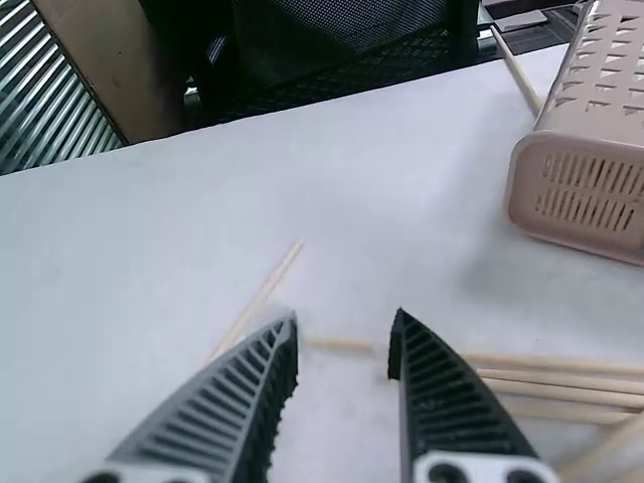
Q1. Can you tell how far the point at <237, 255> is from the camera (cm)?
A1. 28.9 cm

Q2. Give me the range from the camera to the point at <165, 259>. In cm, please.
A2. 30.1 cm

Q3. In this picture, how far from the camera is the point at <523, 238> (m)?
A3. 0.248 m

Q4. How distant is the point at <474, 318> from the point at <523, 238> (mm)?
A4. 57 mm

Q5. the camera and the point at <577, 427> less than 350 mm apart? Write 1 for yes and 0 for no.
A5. 1

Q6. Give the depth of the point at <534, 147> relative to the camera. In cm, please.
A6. 21.6 cm

